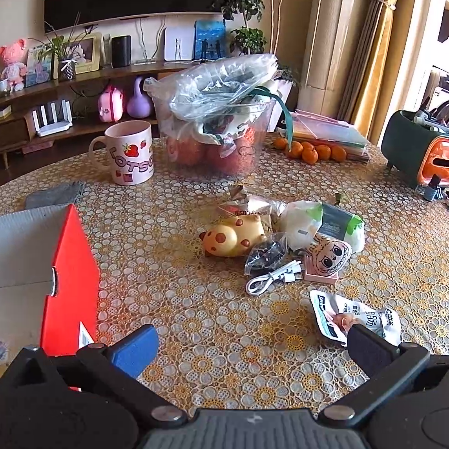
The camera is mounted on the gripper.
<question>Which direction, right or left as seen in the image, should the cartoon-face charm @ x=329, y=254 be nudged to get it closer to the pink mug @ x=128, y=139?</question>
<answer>left</answer>
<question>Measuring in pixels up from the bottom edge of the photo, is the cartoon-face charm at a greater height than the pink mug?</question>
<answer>no</answer>
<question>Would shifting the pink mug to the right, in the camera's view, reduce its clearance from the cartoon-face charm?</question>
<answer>yes</answer>
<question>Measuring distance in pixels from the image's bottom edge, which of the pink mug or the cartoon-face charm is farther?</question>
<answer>the pink mug</answer>
